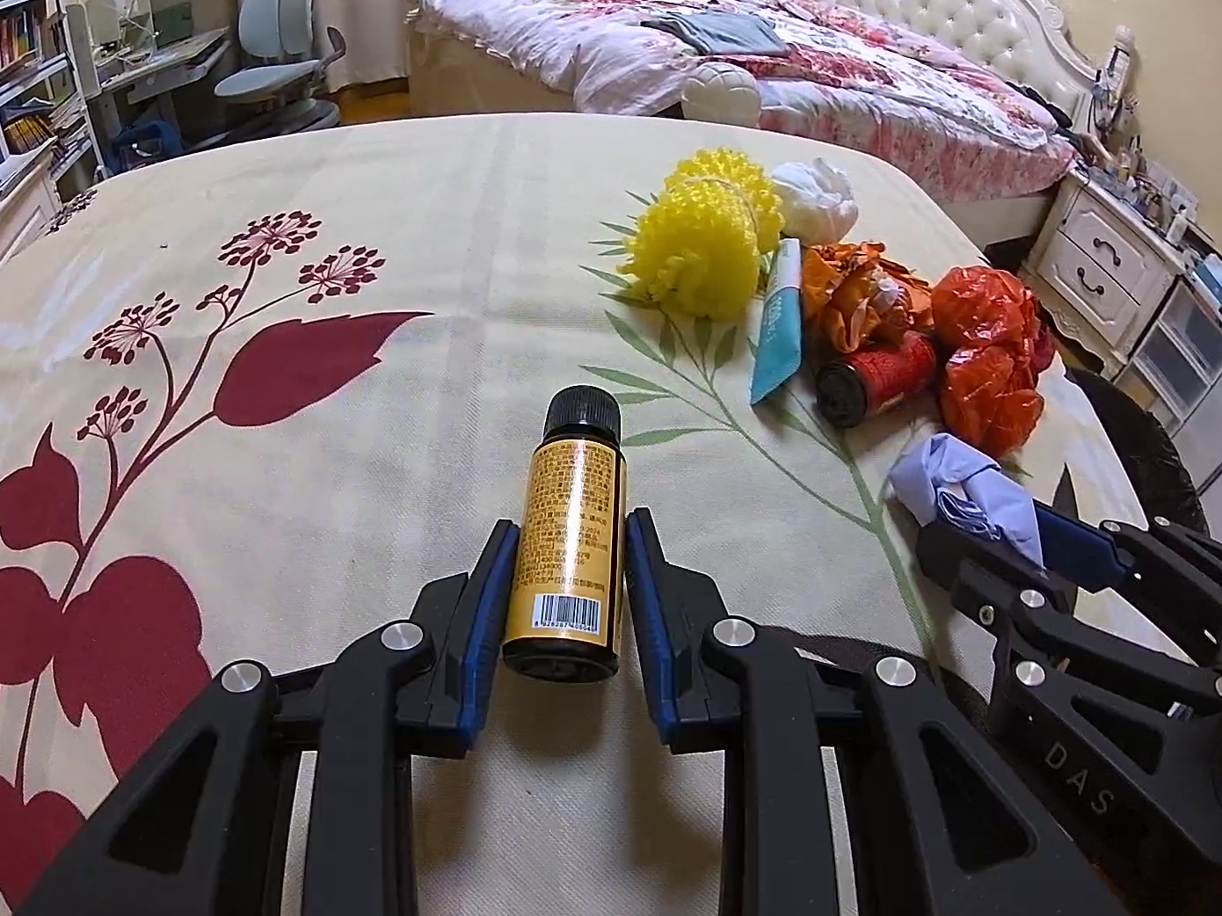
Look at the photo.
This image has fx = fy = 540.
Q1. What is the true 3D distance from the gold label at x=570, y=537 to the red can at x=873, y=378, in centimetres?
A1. About 11.5 centimeters.

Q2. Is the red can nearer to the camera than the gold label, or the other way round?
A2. The gold label.

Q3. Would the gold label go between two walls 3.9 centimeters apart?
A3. Yes.

